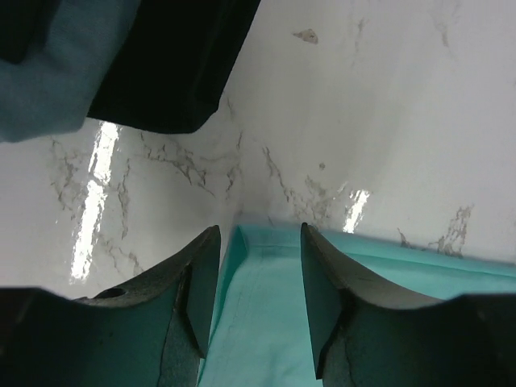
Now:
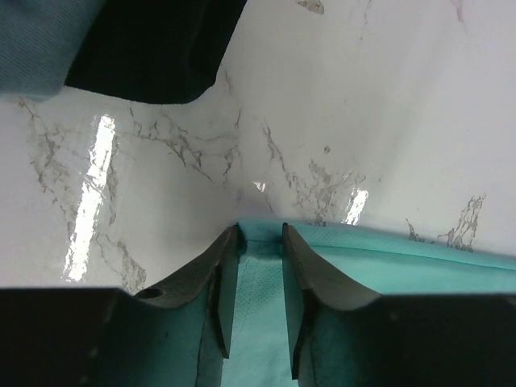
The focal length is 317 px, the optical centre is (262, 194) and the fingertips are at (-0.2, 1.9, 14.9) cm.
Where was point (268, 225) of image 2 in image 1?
[270, 231]
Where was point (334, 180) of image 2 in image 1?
[328, 194]
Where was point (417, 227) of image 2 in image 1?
[408, 236]
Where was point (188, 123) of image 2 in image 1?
[193, 145]
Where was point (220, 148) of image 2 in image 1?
[223, 167]
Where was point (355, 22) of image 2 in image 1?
[347, 49]
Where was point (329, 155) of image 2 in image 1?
[324, 171]
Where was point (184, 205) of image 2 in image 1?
[189, 219]
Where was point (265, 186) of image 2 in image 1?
[265, 201]
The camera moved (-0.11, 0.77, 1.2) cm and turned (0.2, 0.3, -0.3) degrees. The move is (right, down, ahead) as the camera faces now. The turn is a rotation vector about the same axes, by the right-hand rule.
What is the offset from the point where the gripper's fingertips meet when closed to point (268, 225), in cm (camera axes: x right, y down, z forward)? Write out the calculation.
Same point in image 1: (270, 231)
Lens distortion: small
Without the rotation = (270, 231) rotated by (-0.2, -0.3, 0.3) degrees = (268, 232)
Shift in y = 232 - 225 = 7 px, too small to triangulate
Depth by eye ≈ 15.5 cm
Right of the camera = (x - centre x) * depth / focal length = (268 - 262) * 15.5 / 317 = 0.3 cm
Down from the camera = (y - centre y) * depth / focal length = (225 - 194) * 15.5 / 317 = 1.5 cm
Offset = (right, down, depth) - fingertips = (0.3, 1.5, 15.5) - (-0.2, 1.9, 14.9) = (0.5, -0.4, 0.6) cm
Between the fingers? maybe
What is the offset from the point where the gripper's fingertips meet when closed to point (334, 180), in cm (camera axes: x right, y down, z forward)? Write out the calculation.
Same point in image 1: (328, 194)
Lens distortion: small
Without the rotation = (328, 194) rotated by (-0.2, -0.3, 0.3) degrees = (326, 195)
Shift in y = 195 - 180 = 15 px
Pixels from centre = 195 - 194 = 1 px
Depth = (focal length * move down - pixels from centre * move ahead) / shift = (317 * 0.77 - 1 * 1.2) / 15 = (244.09 - 1.2) / 15 = 242.89 / 15 = 16.2 cm
Right of the camera = (x - centre x) * depth / focal length = (334 - 262) * 16.2 / 317 = 3.7 cm
Down from the camera = (y - centre y) * depth / focal length = (180 - 194) * 16.2 / 317 = -0.7 cm
Offset = (right, down, depth) - fingertips = (3.7, -0.7, 16.2) - (-0.2, 1.9, 14.9) = (3.9, -2.6, 1.3) cm
Between the fingers? no
